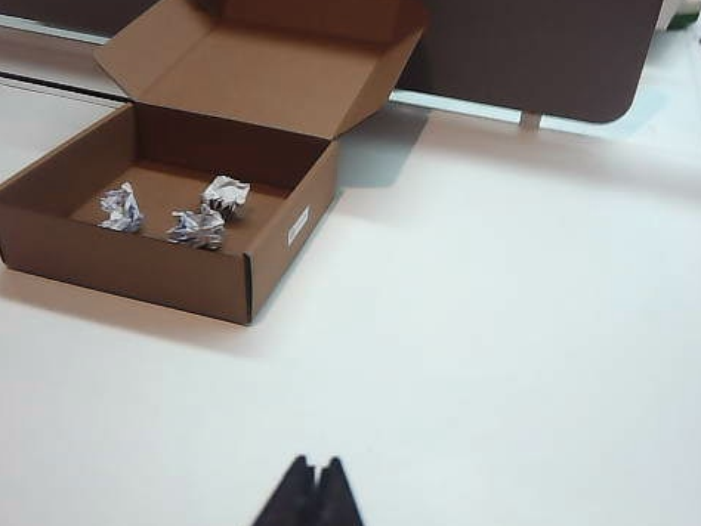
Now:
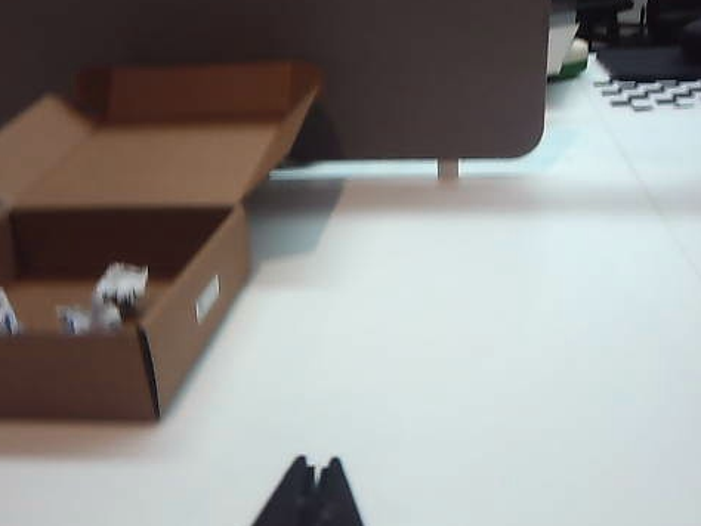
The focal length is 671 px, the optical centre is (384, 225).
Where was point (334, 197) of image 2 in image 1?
[418, 128]
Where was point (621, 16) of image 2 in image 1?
out of view
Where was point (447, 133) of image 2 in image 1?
[537, 87]
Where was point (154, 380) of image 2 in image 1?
[251, 296]
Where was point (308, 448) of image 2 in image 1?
[366, 375]
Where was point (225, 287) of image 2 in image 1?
[313, 214]
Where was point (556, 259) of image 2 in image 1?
[612, 239]
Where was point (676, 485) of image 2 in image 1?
[661, 474]
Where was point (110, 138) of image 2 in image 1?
[224, 41]
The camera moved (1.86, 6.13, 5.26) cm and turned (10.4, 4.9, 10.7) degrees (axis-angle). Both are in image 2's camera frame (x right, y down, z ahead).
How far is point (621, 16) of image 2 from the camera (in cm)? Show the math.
In image 1: out of view, so can't triangulate
Estimated depth ≈ 350.0 cm
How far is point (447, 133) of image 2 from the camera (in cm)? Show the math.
In image 1: (537, 87)
Lens distortion: small
With the camera's turn undone = (537, 87) rotated by (-10.4, -4.9, -10.7) degrees = (459, 191)
Disparity in y = 191 - 133 = 58 px
Pixels from centre = 191 - 225 = -34 px
Depth = (focal length × move down - pixels from centre × move ahead) / disparity = (671 × 6.13 - (-34) × 5.26) / 58 = (4113.23 - (-178.84)) / 58 = 4292.07 / 58 = 74.0 cm
